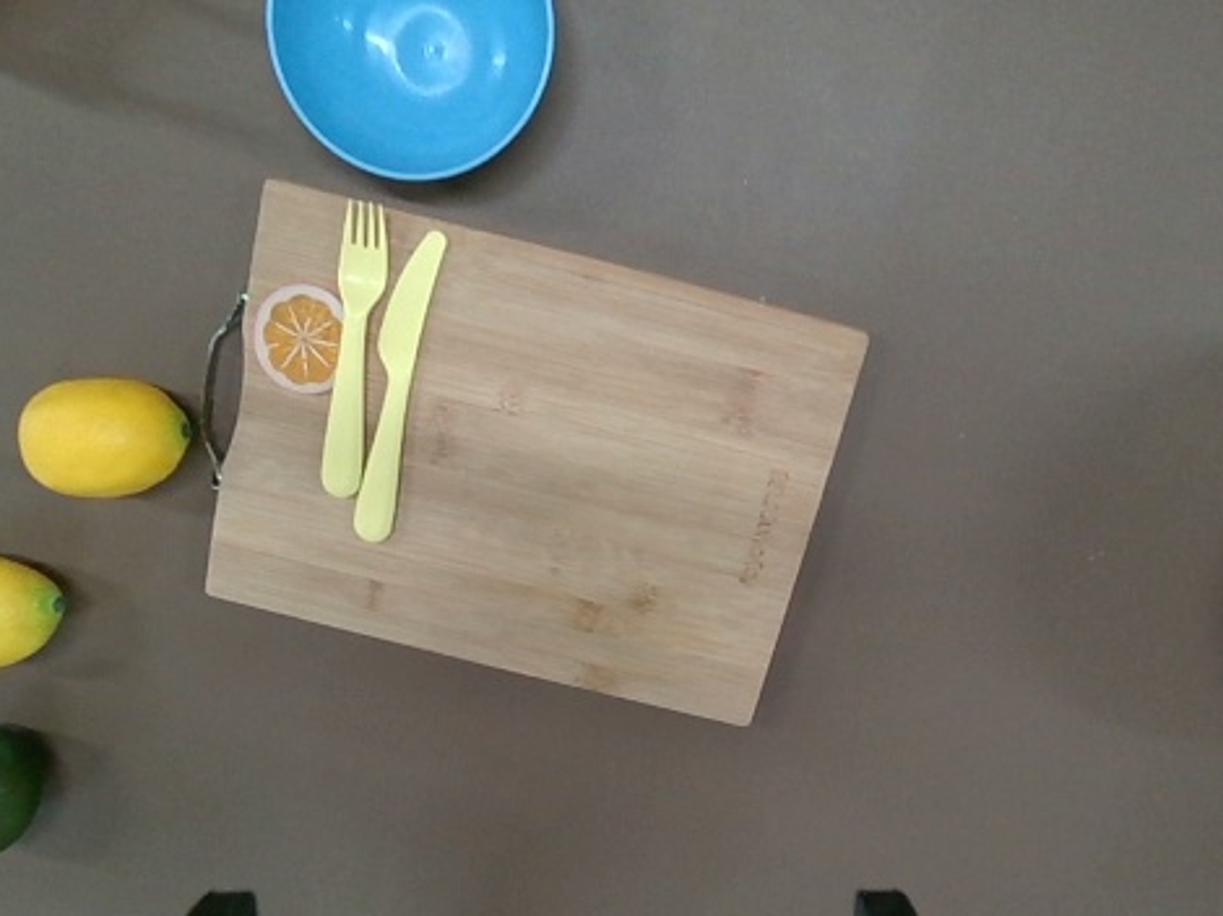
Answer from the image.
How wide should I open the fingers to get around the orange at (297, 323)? 0.046 m
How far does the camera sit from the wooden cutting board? 0.556 m
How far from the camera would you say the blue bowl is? 0.500 m
